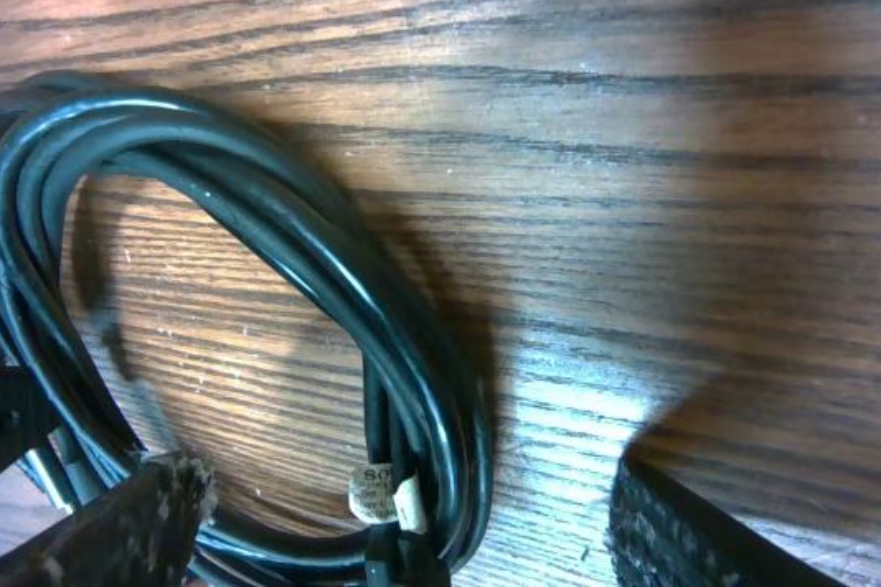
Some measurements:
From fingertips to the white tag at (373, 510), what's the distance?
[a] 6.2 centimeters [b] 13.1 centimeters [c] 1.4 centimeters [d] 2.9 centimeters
c
